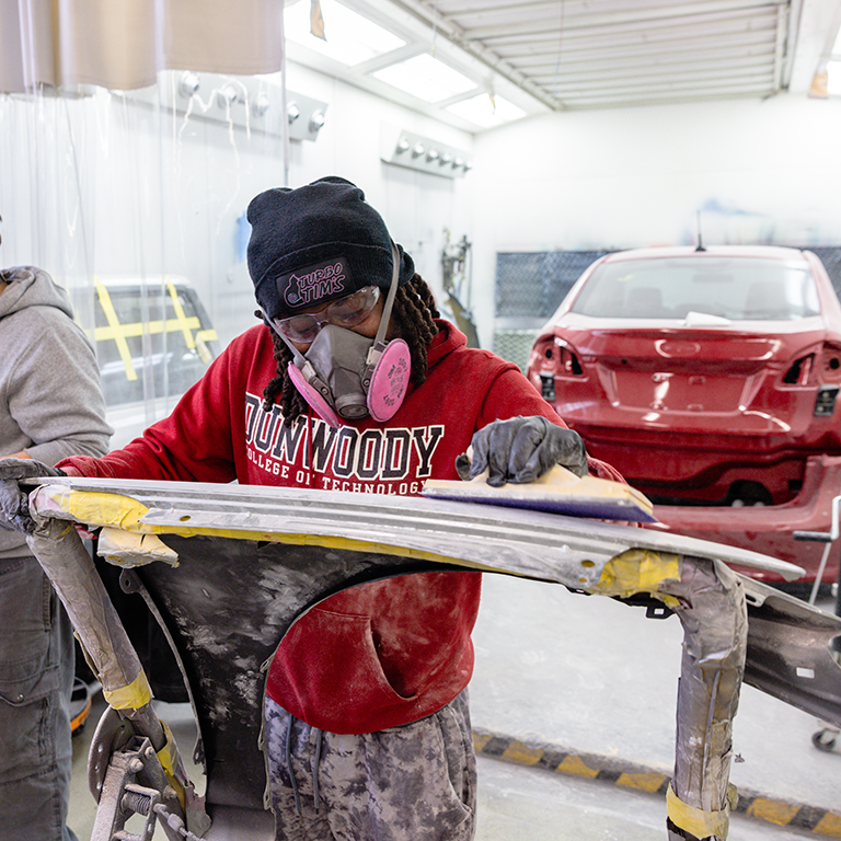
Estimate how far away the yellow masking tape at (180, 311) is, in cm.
277.7
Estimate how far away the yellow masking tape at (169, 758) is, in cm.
101.7
